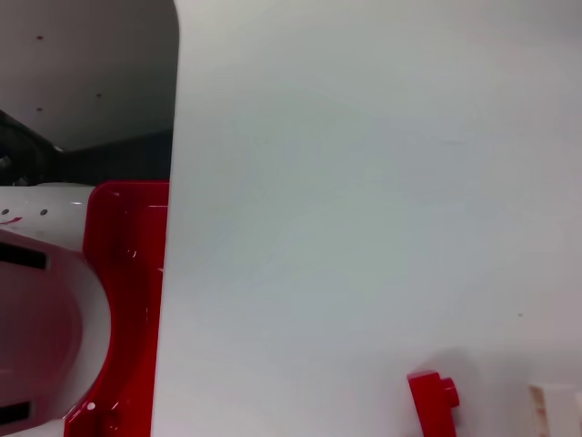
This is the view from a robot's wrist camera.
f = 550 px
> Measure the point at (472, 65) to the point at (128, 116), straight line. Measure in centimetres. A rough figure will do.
74 centimetres.
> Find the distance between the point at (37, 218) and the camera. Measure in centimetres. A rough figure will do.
74 centimetres.
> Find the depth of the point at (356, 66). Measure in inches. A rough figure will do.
8 inches.
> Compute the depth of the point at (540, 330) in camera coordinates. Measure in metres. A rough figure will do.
0.19 metres.
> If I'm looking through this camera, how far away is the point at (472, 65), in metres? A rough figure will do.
0.21 metres.
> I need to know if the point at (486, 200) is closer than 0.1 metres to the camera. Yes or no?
No.
